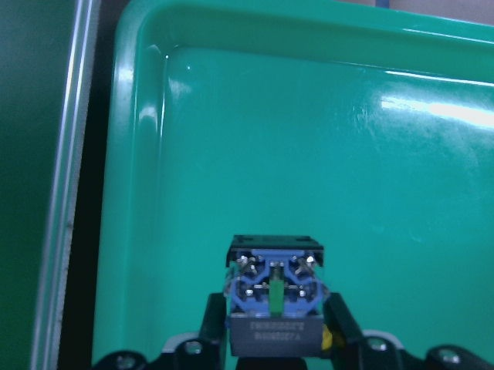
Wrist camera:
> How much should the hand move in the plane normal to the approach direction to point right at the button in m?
Left: 0.002 m, then up: 0.019 m.
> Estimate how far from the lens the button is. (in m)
0.132 m.
